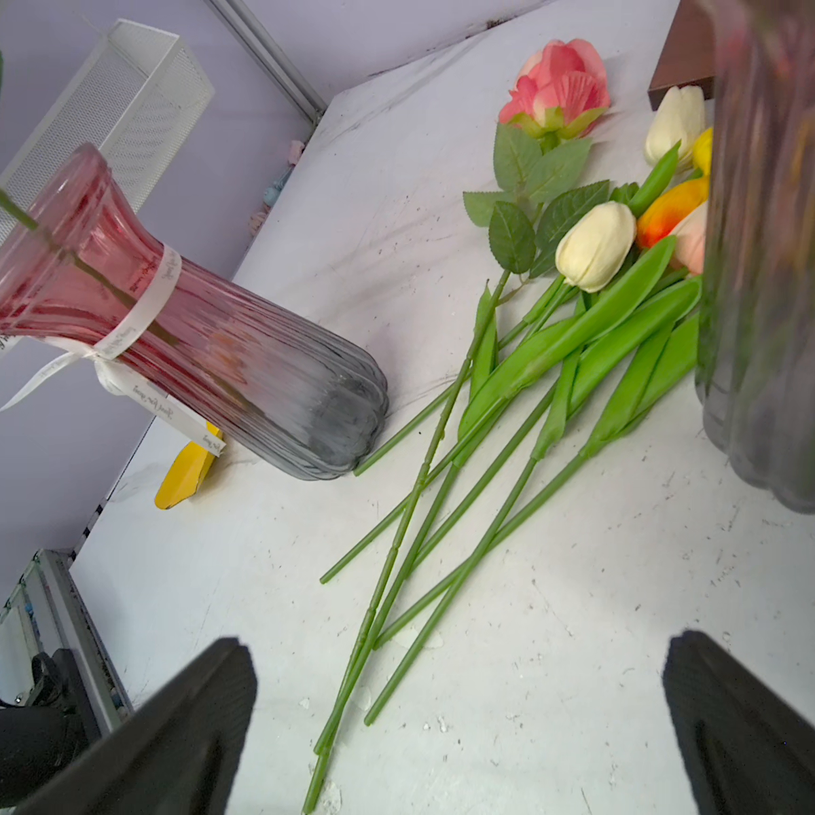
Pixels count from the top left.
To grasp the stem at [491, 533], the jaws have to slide right.
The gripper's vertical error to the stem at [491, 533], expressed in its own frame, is 88 mm down.
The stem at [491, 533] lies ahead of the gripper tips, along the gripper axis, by 134 mm.
